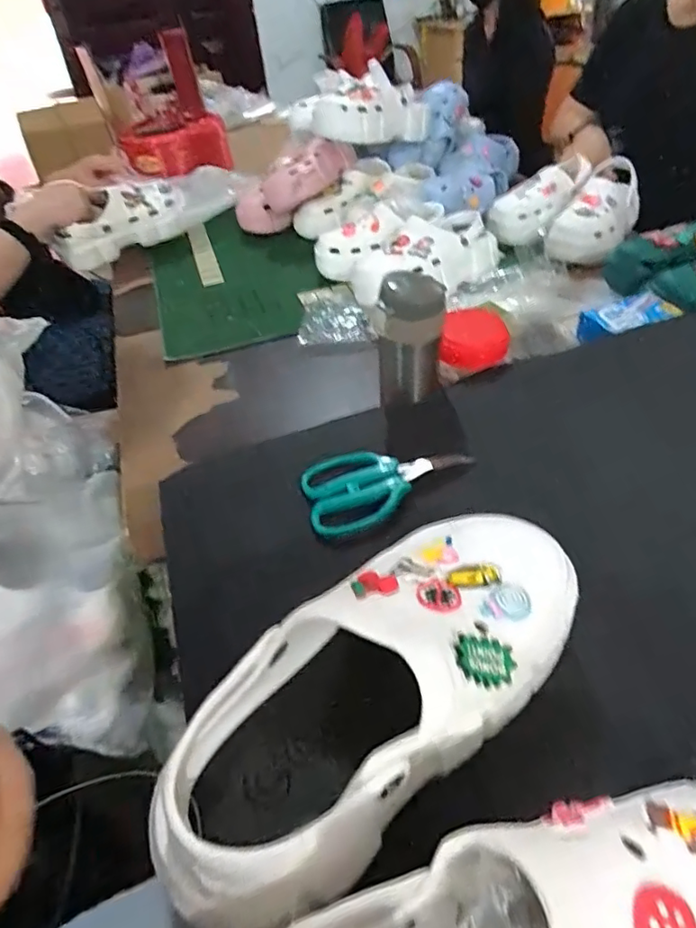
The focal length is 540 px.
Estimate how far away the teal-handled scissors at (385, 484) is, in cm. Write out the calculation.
Edge pixels: (309, 517), (470, 457)
True size parallel to the image plane ≈ 14.9 cm
Size in pixels = √((470 - 309)² + (517 - 457)²) = 172 px
Depth = focal length · true size / size in pixels = 540 · 14.9 / 172 = 46.8 cm
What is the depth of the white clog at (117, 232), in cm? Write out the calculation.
Edge pixels: (67, 266), (168, 181)
True size parallel to the image plane ≈ 26.2 cm
Size in pixels = √((168 - 67)² + (266 - 181)²) = 132 px
Depth = focal length · true size / size in pixels = 540 · 26.2 / 132 = 107.2 cm
